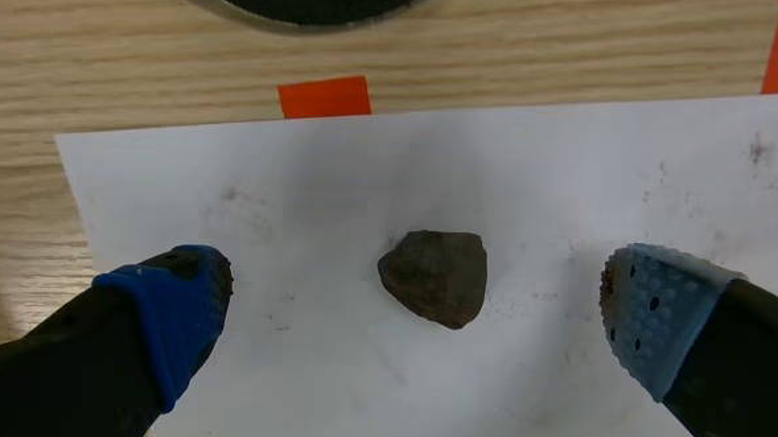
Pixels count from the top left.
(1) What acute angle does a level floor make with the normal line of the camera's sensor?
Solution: 69°
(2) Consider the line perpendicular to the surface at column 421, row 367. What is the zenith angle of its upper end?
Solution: 0°
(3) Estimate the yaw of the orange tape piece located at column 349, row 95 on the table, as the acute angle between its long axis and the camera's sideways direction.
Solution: 7°
